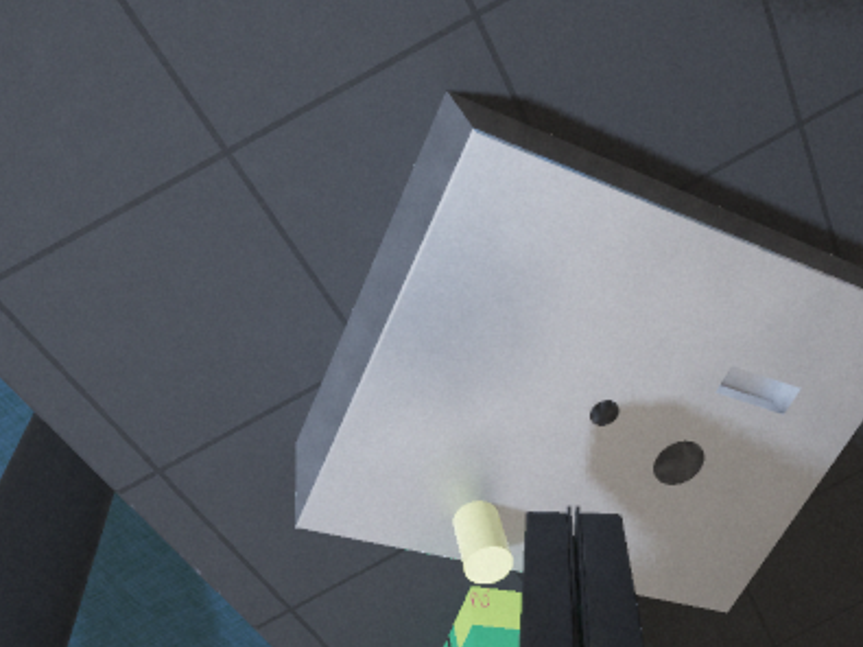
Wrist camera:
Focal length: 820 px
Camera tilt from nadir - 29 degrees
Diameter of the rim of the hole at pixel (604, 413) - 0.3 inches
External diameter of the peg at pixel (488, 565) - 0.4 inches
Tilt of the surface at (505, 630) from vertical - 25 degrees
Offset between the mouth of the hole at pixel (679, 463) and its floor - 0.4 inches
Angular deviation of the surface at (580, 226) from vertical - 90 degrees
